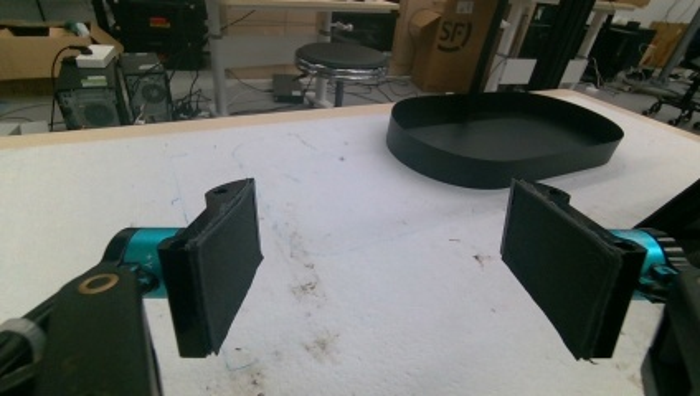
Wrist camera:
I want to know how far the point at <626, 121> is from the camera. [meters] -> Around 0.587 m
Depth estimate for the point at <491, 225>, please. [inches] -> Around 11.3 in
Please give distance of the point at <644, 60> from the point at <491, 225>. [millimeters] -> Around 4482 mm
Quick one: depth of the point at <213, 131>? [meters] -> Around 0.374 m
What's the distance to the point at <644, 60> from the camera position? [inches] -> Around 138.1 in
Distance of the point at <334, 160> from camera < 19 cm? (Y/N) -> N
